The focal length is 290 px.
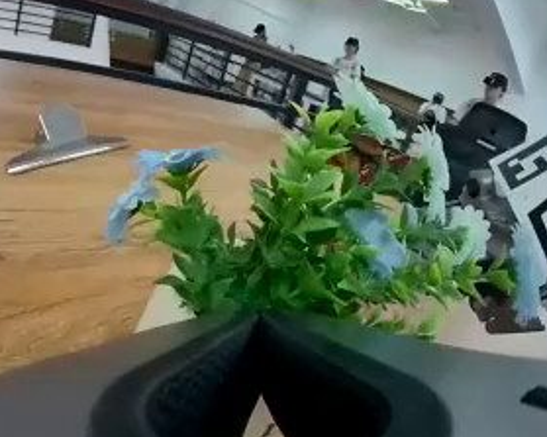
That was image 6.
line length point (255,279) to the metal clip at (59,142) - 32.3 centimetres
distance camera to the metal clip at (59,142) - 29.4 centimetres
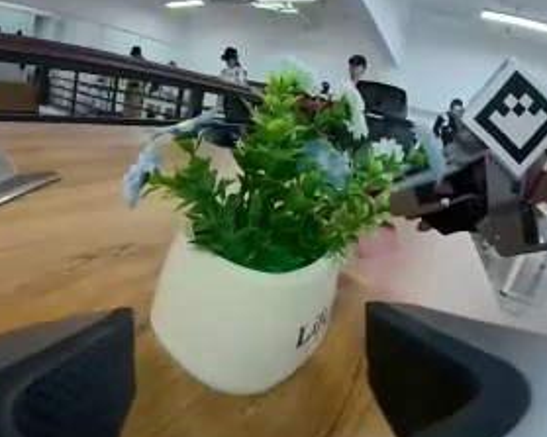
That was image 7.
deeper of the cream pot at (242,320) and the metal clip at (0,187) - the metal clip
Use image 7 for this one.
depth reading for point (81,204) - 31.2 centimetres
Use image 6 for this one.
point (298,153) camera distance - 11.1 centimetres
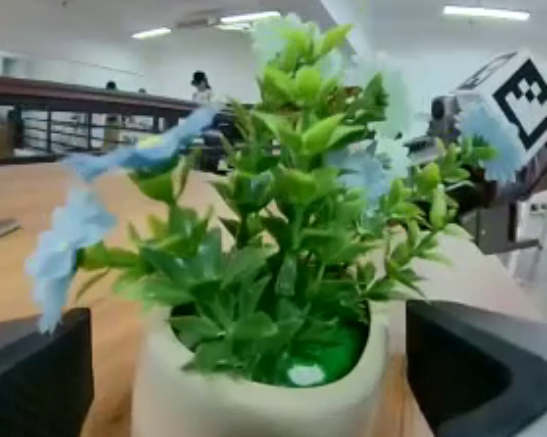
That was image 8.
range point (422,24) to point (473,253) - 530.9 centimetres
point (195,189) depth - 62.9 centimetres
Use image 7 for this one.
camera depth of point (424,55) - 409.8 centimetres
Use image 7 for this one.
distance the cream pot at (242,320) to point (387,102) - 154.1 centimetres
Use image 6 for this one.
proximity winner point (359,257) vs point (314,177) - point (314,177)
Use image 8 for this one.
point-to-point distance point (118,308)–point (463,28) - 574.1 centimetres
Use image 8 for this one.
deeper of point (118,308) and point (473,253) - point (473,253)
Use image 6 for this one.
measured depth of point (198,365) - 7.5 centimetres
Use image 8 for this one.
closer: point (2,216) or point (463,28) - point (2,216)
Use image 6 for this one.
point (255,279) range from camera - 11.5 centimetres
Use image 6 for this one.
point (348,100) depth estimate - 11.0 centimetres
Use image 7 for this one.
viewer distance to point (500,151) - 18.9 centimetres
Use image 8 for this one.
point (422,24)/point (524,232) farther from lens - point (422,24)
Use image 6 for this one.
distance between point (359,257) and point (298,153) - 5.3 centimetres
